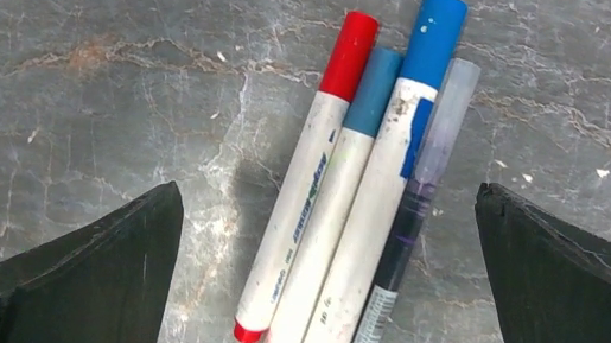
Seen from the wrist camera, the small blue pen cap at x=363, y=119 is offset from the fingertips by 1.2 centimetres to the right.
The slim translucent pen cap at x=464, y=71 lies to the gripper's right.
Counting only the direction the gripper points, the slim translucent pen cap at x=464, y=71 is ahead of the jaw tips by 4.4 centimetres.
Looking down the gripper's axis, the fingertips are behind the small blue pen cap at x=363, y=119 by 3.4 centimetres.
